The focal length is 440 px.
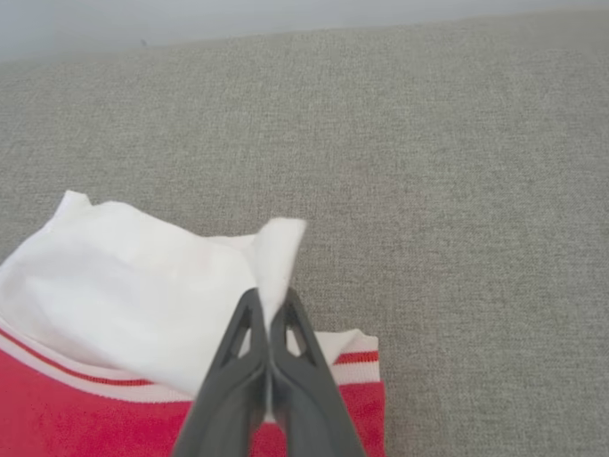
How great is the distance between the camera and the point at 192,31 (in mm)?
455

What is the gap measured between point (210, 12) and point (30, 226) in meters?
0.307

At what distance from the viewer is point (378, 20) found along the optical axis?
439mm

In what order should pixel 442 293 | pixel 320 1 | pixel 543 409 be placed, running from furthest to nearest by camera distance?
pixel 320 1 → pixel 442 293 → pixel 543 409

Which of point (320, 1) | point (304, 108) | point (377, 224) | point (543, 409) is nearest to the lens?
point (543, 409)

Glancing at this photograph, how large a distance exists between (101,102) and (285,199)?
0.147 meters

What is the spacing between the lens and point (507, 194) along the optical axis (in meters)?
0.204

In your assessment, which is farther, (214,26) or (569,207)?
(214,26)

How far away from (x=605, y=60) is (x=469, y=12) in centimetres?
19.3

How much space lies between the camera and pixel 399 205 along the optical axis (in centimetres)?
20.3

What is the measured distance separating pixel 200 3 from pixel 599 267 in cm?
40.3

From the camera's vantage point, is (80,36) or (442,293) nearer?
(442,293)

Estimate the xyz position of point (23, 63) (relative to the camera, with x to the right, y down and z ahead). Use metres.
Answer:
(-0.205, -0.120, 0.322)

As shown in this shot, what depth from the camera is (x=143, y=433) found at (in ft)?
0.492

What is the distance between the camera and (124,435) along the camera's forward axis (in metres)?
0.151

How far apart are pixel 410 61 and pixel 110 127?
178 millimetres

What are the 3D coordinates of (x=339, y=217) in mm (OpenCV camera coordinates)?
(16, -4, 201)

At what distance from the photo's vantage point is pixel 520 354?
161 mm

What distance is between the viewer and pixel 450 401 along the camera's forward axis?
0.500ft

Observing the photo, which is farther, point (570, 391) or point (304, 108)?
point (304, 108)

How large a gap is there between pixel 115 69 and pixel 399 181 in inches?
8.20

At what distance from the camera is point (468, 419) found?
0.149 meters

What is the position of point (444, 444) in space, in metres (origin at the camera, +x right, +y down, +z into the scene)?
(0.049, 0.075, 0.144)
